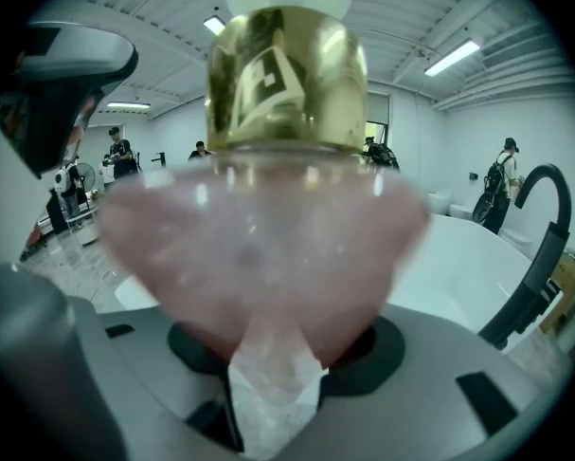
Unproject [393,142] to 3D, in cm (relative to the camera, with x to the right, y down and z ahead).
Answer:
(220.8, -179.0, 226.1)

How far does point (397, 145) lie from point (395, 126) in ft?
1.323

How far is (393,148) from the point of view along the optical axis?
2.311m

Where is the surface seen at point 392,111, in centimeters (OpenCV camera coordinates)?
(216.4, -240.1, 197.7)

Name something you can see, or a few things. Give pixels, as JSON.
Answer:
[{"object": "bottle", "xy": [267, 239]}, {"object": "faucet", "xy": [544, 256]}, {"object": "bathtub", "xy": [458, 260]}]

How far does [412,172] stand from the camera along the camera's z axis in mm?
2370

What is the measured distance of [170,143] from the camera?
3.353m

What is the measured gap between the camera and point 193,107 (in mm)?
2723

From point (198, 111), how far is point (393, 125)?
476.6 centimetres

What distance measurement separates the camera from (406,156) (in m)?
2.286

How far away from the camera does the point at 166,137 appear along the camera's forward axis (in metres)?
3.285

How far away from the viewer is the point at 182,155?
3.442 metres

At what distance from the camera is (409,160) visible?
7.534 feet

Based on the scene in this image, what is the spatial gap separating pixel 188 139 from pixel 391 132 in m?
5.128
